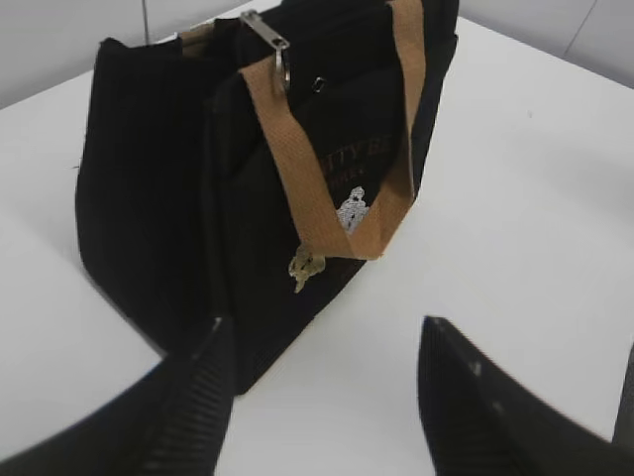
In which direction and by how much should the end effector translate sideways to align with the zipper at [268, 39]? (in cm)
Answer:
2.3cm to the left
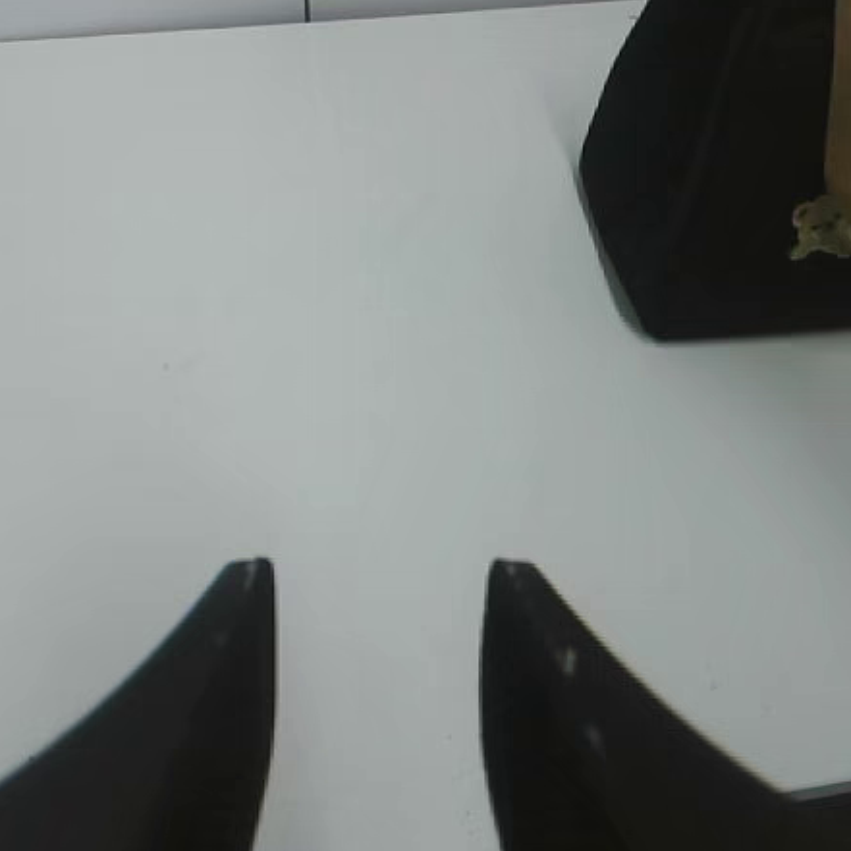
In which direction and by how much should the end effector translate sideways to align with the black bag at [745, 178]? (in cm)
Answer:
15.4cm to the right
